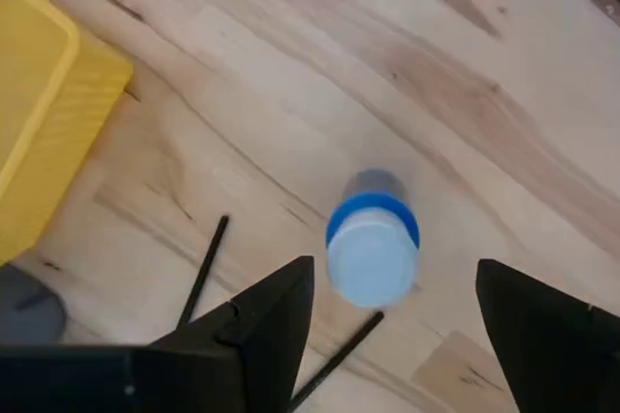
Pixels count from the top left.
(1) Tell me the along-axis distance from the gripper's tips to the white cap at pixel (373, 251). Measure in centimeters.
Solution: 0.8 cm.
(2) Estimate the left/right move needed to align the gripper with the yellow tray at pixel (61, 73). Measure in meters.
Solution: Left by 0.127 m.
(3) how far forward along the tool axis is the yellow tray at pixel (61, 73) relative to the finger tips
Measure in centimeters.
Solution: 5.6 cm.
